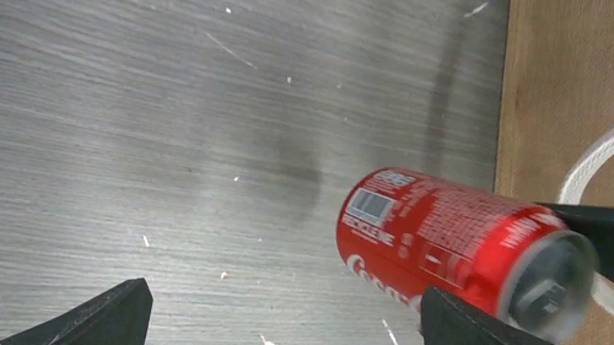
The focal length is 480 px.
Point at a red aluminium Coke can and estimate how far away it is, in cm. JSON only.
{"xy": [415, 231], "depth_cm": 21.3}
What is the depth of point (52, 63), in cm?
25.9
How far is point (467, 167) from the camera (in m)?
0.39
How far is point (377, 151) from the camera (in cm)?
35.0
